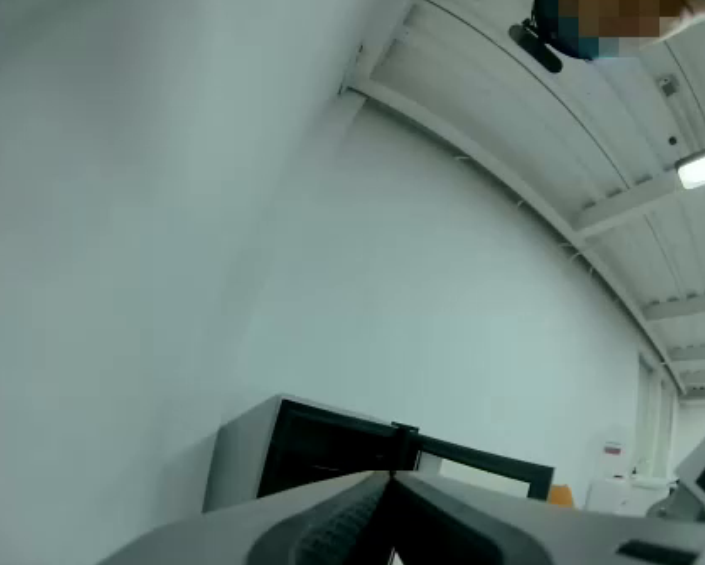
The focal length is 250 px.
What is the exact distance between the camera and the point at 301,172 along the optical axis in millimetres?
1244

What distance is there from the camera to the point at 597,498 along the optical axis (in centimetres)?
111.3

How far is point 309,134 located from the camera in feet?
4.370

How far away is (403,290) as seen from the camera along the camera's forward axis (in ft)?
4.027

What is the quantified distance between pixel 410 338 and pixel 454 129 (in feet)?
4.492

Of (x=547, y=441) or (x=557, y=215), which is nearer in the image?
(x=547, y=441)

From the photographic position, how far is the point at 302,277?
1101 millimetres

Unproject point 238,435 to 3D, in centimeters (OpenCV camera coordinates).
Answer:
(-44.8, 55.4, 81.5)

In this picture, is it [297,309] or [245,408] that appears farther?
[297,309]

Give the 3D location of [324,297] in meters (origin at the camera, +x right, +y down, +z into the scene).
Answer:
(-0.120, 0.063, 1.102)

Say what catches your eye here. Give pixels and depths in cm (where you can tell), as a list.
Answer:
- mini fridge [322, 447]: 60.9 cm
- plain white wall [96, 247]

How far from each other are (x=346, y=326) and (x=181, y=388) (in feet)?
2.257

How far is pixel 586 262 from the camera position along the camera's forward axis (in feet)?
6.243

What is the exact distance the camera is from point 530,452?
1172mm

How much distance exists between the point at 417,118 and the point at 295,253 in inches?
47.64

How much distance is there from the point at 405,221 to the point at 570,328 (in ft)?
5.299

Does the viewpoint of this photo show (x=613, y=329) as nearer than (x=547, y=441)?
No

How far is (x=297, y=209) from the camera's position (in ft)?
3.869
